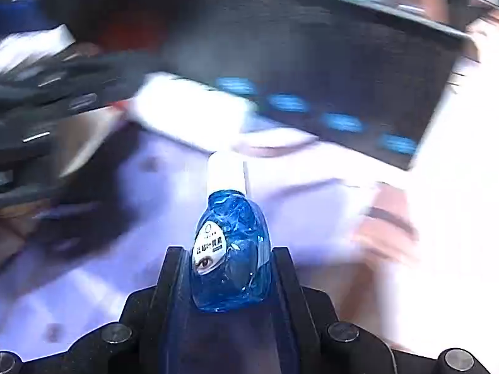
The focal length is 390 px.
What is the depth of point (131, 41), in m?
0.160
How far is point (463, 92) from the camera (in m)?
0.144
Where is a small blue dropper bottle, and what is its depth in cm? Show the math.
Pixel: (231, 250)
Endpoints: (196, 232), (267, 232)
Size in the image = 267 − 196 = 71 px
Real size ≈ 2.3 cm
Depth = focal length × real size / size in the image = 390 × 2.3 / 71 = 12.6 cm
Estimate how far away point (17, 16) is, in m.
0.151
